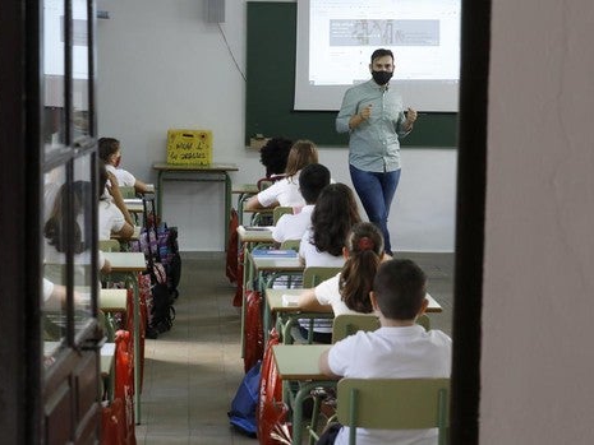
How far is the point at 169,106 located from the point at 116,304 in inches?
221

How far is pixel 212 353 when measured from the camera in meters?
6.92

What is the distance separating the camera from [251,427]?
5392 millimetres

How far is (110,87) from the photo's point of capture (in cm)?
1019

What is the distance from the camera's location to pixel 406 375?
3690 millimetres

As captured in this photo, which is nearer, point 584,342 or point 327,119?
point 584,342

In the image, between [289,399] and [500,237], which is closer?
[500,237]

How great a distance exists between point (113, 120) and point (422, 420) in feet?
23.3

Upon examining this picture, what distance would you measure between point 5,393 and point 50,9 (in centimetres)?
78

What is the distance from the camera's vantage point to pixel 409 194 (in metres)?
10.5

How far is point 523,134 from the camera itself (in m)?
2.50

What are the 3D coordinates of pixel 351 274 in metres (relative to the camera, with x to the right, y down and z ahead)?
(0.20, 0.19, 4.70)

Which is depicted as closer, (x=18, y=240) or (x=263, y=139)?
(x=18, y=240)

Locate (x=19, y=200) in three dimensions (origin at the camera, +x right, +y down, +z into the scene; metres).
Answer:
(-0.50, -0.04, 2.35)

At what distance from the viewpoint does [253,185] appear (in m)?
9.53

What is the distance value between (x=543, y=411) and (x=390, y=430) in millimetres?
1131

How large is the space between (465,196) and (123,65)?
794 cm

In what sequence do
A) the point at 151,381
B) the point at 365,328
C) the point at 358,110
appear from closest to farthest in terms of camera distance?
the point at 365,328
the point at 151,381
the point at 358,110

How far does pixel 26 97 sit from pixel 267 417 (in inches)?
97.3

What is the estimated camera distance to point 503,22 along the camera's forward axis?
248cm

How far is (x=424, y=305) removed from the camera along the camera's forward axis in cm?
391

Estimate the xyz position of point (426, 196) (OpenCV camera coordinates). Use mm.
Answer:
(1036, -205, 10489)

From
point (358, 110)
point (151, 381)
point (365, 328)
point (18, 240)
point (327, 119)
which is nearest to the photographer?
point (18, 240)
